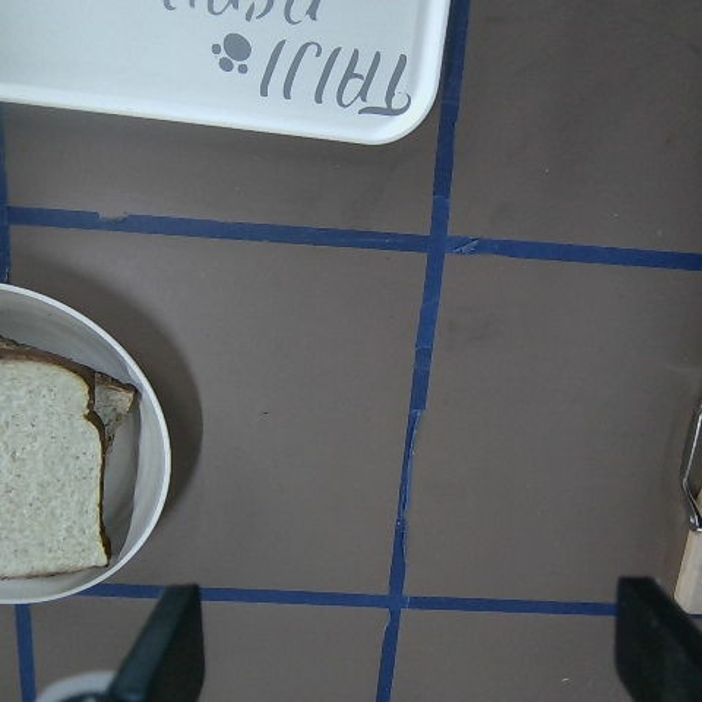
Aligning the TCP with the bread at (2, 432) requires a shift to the left.
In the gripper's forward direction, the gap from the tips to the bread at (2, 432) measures 0.204 metres.
